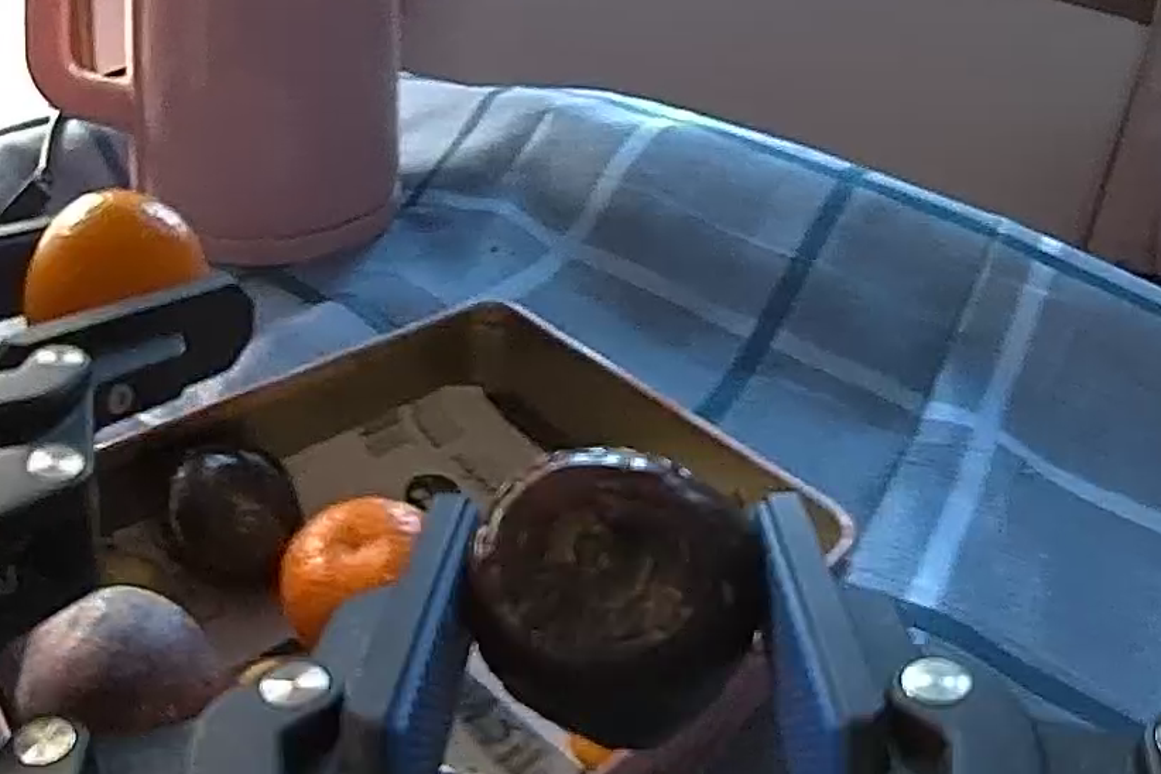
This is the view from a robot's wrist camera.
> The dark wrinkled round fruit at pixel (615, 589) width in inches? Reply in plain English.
The breadth of the dark wrinkled round fruit at pixel (615, 589) is about 1.4 in.
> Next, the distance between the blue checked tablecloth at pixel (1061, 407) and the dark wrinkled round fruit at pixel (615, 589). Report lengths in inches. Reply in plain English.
The 3D distance between the blue checked tablecloth at pixel (1061, 407) and the dark wrinkled round fruit at pixel (615, 589) comes to 11.6 in.
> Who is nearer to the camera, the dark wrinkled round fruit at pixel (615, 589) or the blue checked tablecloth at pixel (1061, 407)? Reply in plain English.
Checking the dark wrinkled round fruit at pixel (615, 589) against the blue checked tablecloth at pixel (1061, 407), the one with less depth is the dark wrinkled round fruit.
